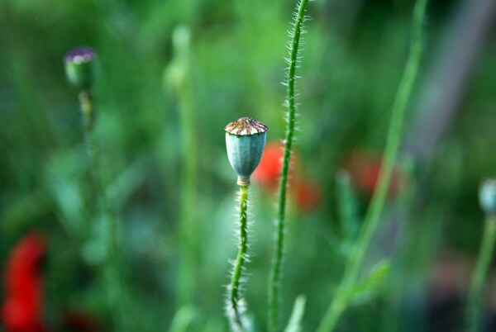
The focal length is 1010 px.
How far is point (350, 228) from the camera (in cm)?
35.2
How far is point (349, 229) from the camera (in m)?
0.352
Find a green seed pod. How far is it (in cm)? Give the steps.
Location: (245, 146)
Edges: (242, 185), (247, 117)
Apparent size = sqrt((247 - 242)^2 + (185 - 117)^2) = 68 px
Actual size ≈ 1.7 cm
Depth = focal length * actual size / apparent size = 1010 * 1.7 / 68 = 25.2 cm
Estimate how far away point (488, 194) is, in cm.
34.0
